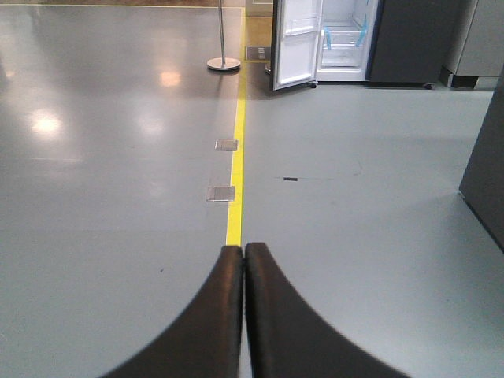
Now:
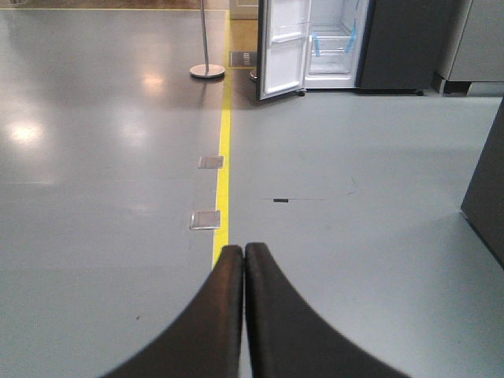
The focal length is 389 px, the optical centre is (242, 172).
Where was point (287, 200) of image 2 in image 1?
[297, 179]
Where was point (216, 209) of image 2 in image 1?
[231, 185]
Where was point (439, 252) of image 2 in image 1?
[437, 226]
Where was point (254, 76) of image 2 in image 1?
[268, 69]
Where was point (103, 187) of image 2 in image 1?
[127, 165]
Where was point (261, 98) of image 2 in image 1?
[275, 88]
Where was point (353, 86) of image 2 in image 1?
[364, 79]
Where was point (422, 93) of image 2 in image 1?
[430, 86]
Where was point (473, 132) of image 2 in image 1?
[477, 123]
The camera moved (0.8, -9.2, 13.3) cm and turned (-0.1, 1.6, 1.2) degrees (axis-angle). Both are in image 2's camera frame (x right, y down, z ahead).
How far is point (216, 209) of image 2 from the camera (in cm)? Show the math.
Match in image 1: (231, 185)
Lens distortion: small
With the camera's turn undone = (231, 185) rotated by (0.1, -1.6, -1.2) degrees = (220, 185)
Disparity in y = 185 - 209 = -24 px
Pixels from centre = 185 - 172 = 13 px
Depth = (focal length × move down - pixels from centre × move ahead) / disparity = (389 × (-9.2) - 13 × 13.3) / (-24) = (-3578.8 - 172.9) / (-24) = -3751.7 / (-24) = 156.3 cm
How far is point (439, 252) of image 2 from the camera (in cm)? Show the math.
Match in image 1: (437, 226)
Lens distortion: small
With the camera's turn undone = (437, 226) rotated by (0.1, -1.6, -1.2) degrees = (425, 221)
Disparity in y = 221 - 252 = -31 px
Pixels from centre = 221 - 172 = 49 px
Depth = (focal length × move down - pixels from centre × move ahead) / disparity = (389 × (-9.2) - 49 × 13.3) / (-31) = (-3578.8 - 651.7) / (-31) = -4230.5 / (-31) = 136.5 cm
